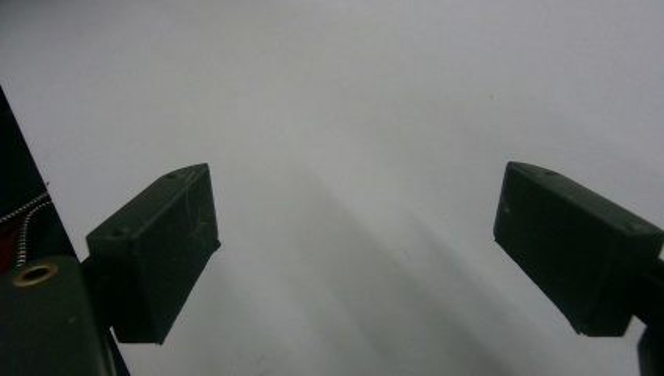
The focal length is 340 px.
**Range to the spot at pixel x=392, y=290 (cm)? Round it.**
I'd estimate 12 centimetres.

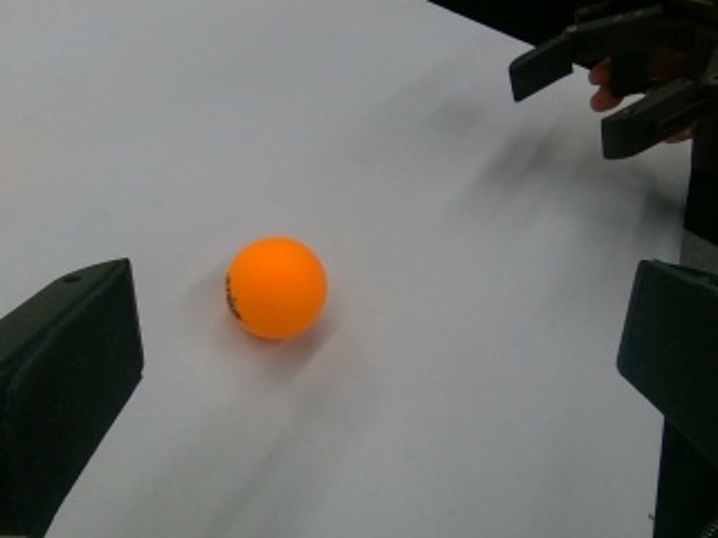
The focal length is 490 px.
**Range to the spot at pixel x=685, y=191 (cm)? Round it.**
I'd estimate 36 centimetres.

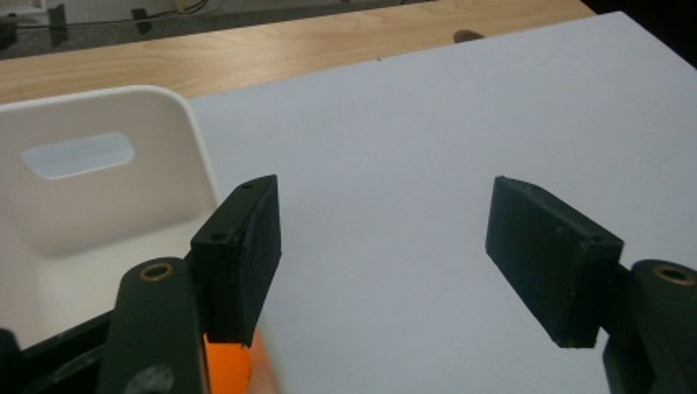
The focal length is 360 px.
**Range to the spot at pixel x=0, y=242 (cm)? Round it.**
I'd estimate 16 centimetres.

